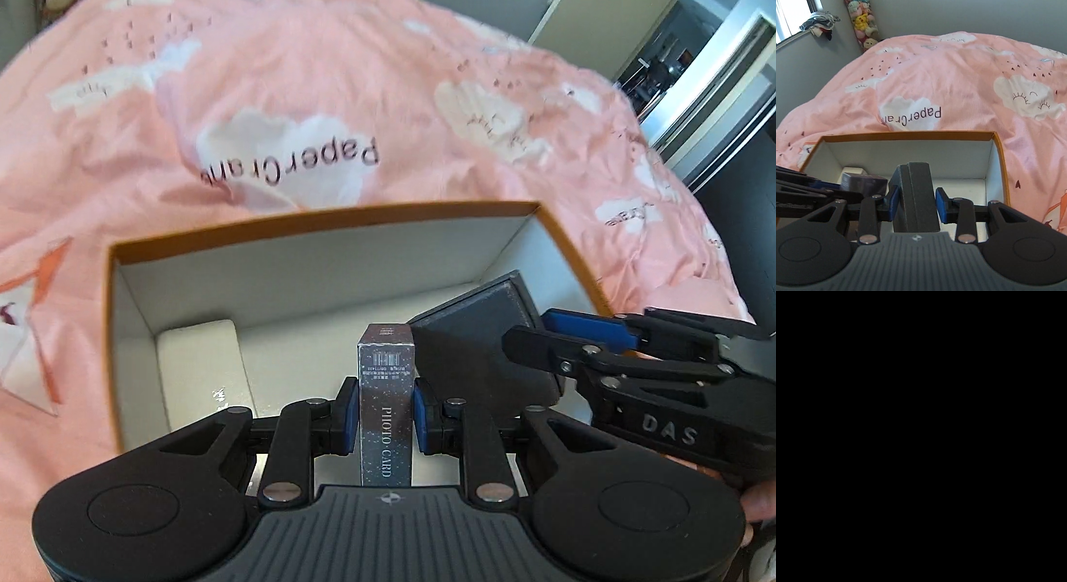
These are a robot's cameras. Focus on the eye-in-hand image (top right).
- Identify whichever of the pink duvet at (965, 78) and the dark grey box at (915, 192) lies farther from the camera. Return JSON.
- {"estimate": "pink duvet"}
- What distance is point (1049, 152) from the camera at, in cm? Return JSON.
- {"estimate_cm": 25}
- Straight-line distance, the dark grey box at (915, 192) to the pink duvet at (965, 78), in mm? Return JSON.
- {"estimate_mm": 314}
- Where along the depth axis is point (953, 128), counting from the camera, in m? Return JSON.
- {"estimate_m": 0.32}
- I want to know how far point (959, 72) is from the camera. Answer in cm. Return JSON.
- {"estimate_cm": 36}
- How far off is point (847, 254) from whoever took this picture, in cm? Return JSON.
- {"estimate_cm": 4}
